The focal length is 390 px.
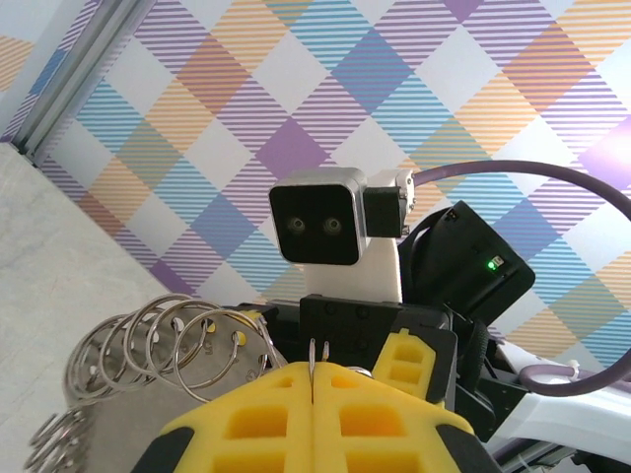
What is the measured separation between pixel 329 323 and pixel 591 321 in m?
0.672

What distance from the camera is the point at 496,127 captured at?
0.583 meters

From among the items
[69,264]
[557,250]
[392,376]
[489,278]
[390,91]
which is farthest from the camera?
[557,250]

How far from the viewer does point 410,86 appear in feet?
1.906

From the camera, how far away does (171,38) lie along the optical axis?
0.602 meters

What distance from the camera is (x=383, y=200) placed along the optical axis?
0.554ft

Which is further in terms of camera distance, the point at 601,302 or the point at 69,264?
the point at 601,302

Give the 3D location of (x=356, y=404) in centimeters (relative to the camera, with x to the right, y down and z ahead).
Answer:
(0.9, 3.1, 7.1)

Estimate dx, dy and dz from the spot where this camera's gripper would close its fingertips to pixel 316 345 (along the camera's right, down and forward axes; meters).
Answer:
(0.003, 0.017, 0.097)

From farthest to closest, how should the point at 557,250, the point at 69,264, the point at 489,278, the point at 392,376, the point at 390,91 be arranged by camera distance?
1. the point at 557,250
2. the point at 390,91
3. the point at 69,264
4. the point at 489,278
5. the point at 392,376

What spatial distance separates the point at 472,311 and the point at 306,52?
0.485m

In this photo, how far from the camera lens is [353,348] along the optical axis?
0.601ft

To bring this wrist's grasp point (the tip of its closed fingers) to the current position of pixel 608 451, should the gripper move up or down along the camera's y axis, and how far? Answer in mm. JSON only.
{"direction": "down", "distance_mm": 134}

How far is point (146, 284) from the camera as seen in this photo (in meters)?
0.617

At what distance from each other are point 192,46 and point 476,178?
0.492 m

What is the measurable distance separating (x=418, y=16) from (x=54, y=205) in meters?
0.610

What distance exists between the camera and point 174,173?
2.185 ft

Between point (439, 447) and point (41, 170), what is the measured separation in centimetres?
82.2

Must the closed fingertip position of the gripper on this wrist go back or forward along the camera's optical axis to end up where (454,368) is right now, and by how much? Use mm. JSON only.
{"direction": "forward", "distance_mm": 50}

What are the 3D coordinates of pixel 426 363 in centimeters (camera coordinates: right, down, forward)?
(4.2, 4.5, 13.9)

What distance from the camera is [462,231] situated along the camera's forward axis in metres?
0.237

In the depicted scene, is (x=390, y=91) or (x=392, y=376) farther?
(x=390, y=91)

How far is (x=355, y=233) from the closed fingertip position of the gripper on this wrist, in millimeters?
91

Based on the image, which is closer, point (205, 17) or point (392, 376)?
point (392, 376)

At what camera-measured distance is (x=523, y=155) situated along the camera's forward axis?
0.590 metres

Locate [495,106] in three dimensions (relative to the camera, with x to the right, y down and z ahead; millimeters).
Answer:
(277, -196, 574)

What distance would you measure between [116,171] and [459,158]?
1.899 feet
